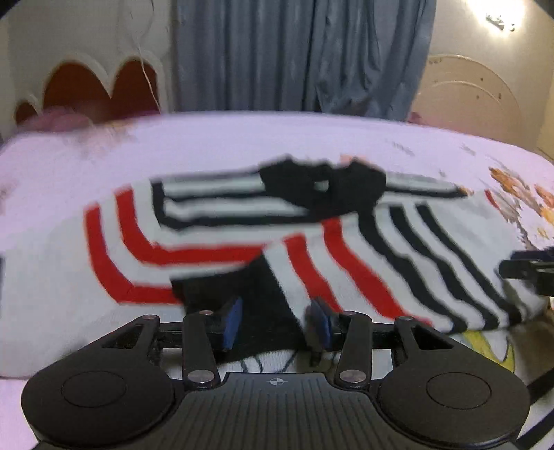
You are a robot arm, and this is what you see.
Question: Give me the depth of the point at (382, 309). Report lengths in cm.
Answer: 16.6 cm

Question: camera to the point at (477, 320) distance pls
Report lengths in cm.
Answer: 15.4 cm

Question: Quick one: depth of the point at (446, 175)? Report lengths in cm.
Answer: 34.2 cm

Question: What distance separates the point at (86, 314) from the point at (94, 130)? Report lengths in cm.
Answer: 46.3 cm

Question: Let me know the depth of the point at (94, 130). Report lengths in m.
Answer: 0.410 m

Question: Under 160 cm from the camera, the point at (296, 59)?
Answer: yes

